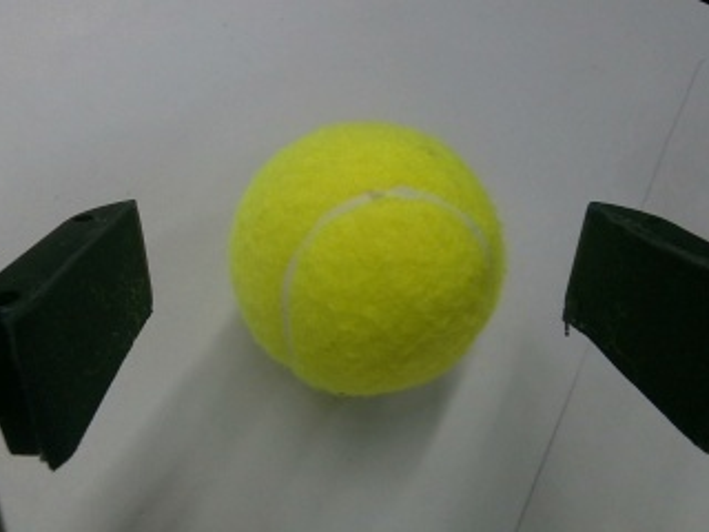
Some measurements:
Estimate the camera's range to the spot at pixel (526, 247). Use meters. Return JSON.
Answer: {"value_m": 0.178}
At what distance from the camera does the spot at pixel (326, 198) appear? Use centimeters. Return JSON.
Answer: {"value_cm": 9.3}
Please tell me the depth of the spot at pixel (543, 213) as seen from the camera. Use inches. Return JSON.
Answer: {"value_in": 7.4}
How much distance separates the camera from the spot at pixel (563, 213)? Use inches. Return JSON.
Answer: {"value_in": 7.5}
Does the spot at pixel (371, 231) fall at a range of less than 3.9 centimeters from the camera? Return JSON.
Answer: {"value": false}
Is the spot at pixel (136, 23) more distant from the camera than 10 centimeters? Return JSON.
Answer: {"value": true}
